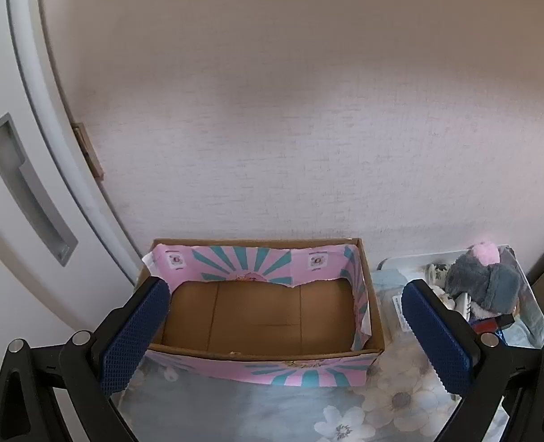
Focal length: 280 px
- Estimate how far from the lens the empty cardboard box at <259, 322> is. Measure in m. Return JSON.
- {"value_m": 0.418}
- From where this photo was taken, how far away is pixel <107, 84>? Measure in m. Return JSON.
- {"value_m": 0.287}
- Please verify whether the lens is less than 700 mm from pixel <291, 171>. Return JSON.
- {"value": true}
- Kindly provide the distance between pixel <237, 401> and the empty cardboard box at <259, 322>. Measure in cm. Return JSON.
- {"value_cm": 13.4}
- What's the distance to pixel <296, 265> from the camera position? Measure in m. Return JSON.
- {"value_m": 0.424}
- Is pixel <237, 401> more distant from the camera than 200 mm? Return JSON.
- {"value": true}
